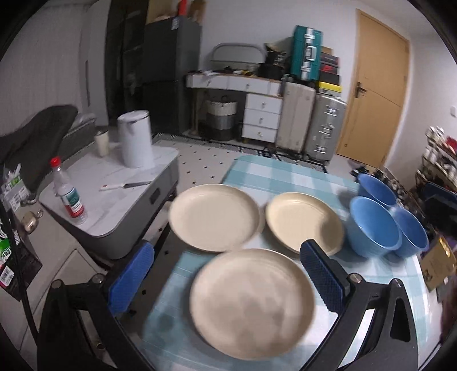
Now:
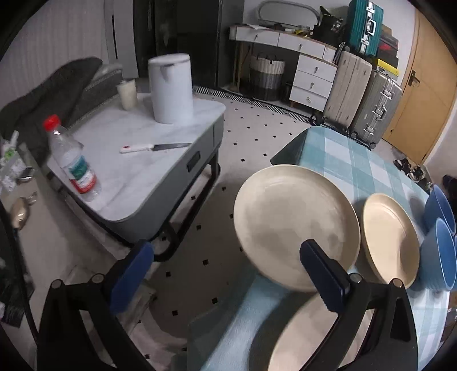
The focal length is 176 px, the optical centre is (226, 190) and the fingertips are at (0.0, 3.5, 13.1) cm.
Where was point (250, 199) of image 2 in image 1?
[181, 207]
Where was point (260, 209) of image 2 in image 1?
[188, 212]
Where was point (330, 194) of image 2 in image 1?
[240, 198]
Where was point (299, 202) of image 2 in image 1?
[217, 207]
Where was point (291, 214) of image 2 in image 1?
[210, 213]
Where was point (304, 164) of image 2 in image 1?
[225, 183]
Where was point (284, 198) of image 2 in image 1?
[206, 205]
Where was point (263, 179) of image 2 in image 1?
[190, 195]
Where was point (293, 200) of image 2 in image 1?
[212, 206]
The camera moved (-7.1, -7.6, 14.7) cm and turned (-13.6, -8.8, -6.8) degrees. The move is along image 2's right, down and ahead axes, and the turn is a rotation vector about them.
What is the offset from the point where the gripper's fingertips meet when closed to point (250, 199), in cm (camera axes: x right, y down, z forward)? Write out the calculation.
Match in image 1: (181, 207)
Lens distortion: too large to triangulate
Estimated depth ≈ 23.4 cm
Right of the camera = (x - centre x) · depth / focal length = (250 - 226) · 23.4 / 176 = 3.2 cm
Down from the camera = (y - centre y) · depth / focal length = (199 - 190) · 23.4 / 176 = 1.2 cm
Offset = (right, down, depth) - fingertips = (3.2, 1.2, 23.4) - (0.0, 3.5, 13.1) = (3.2, -2.3, 10.3) cm
Between the fingers? no
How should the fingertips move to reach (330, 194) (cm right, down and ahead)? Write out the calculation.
Match in image 1: (240, 198)
Lens distortion: too large to triangulate
Estimated depth ≈ 25.1 cm
Right of the camera ≈ 16.9 cm
Down from the camera ≈ 0.7 cm
Offset = (right, down, depth) - fingertips = (16.9, 0.7, 25.1) - (0.0, 3.5, 13.1) = (16.9, -2.8, 12.0) cm
Between the fingers? no
